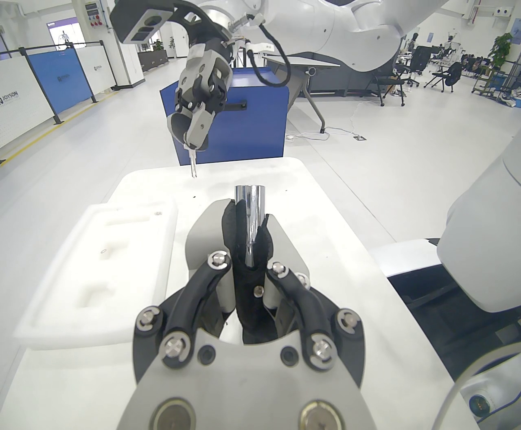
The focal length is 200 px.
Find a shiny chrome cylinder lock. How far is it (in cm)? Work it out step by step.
Pixel: (249, 197)
Endpoints: (249, 185), (249, 267)
Span in pixels = 267 - 185 = 82 px
True span: about 4.9 cm
Depth = focal length * true span / span in pixels = 200 * 4.9 / 82 = 12.0 cm
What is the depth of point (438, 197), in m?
1.518
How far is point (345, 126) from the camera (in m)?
2.630
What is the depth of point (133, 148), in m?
2.251
